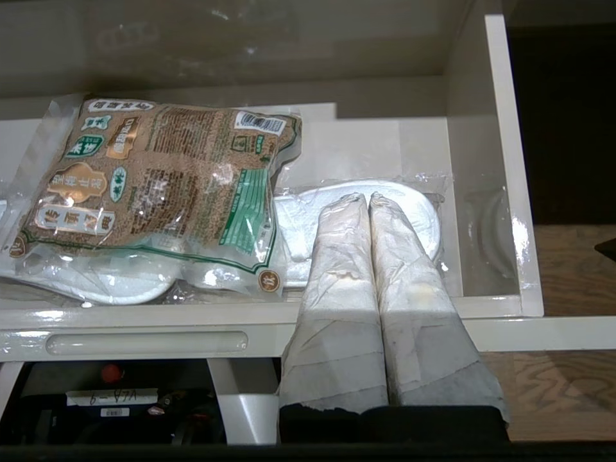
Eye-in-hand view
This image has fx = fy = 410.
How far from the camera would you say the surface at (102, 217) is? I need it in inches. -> 17.4 inches
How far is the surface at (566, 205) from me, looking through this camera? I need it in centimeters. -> 83.8 centimeters
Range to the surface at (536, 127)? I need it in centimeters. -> 87.8 centimeters
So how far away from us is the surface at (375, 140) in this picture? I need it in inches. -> 19.1 inches
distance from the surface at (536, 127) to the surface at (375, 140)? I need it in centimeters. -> 59.2 centimeters
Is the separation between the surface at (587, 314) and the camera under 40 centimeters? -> nope
